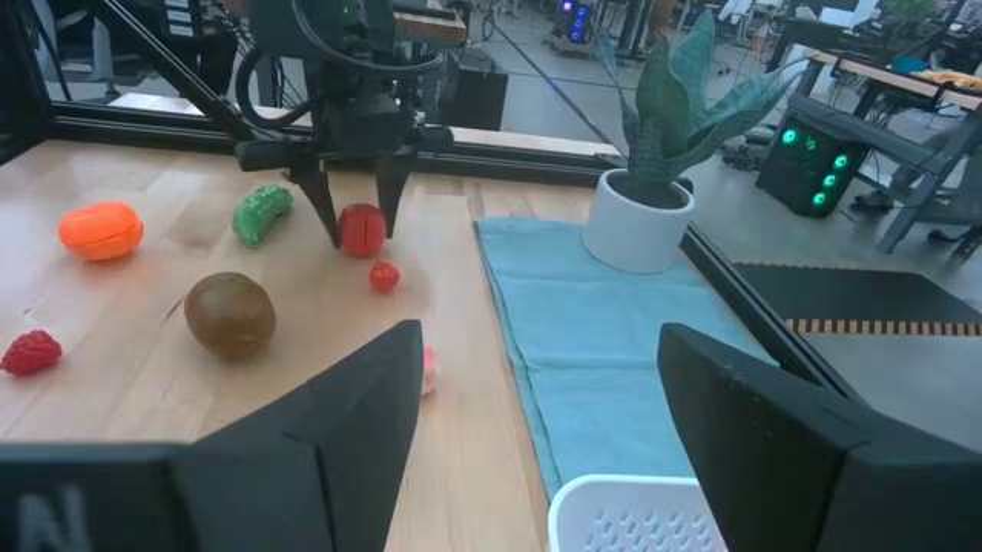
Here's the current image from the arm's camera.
What distance along the pointing axis separates the jaws from the red toy strawberry at 32,353? Give it in cm. Just the number.

16.2

What distance along the pointing axis separates the jaws from the orange toy fruit at 100,230? Give it in cm. Just the number.

26.8

Which way is the red toy strawberry at 32,353, left or right of the gripper jaws?

left

